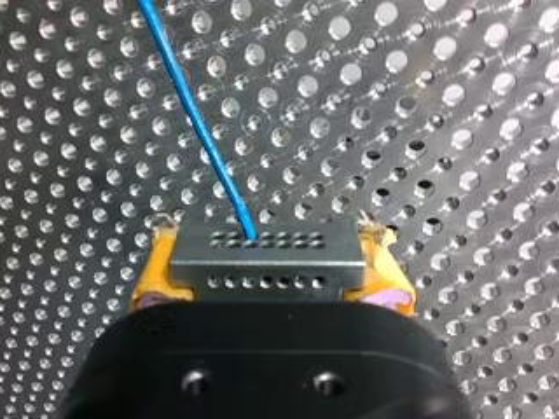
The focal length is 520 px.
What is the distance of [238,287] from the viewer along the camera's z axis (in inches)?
4.43

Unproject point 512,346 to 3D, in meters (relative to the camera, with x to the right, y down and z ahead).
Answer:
(0.130, 0.077, 0.295)

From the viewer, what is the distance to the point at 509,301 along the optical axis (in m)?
0.285

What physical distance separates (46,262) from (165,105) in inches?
5.94

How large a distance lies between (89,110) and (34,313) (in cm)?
16.9

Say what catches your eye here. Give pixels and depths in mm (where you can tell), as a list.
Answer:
- cable [198,123]
- connector [264,262]: 110 mm

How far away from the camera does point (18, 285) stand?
1.225 ft

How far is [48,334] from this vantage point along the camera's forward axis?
0.386 m

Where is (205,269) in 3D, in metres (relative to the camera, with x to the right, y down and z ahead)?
(-0.016, 0.013, 0.111)

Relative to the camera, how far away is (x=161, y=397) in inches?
2.79

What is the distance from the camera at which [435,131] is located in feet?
0.852

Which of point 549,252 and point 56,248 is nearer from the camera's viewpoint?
point 549,252

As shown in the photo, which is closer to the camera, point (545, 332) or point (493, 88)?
point (493, 88)

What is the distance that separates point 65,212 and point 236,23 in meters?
0.166

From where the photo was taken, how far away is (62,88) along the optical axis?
30.2 cm

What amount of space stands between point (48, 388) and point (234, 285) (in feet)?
1.203

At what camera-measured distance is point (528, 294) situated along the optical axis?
281 millimetres

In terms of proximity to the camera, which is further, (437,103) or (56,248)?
(56,248)
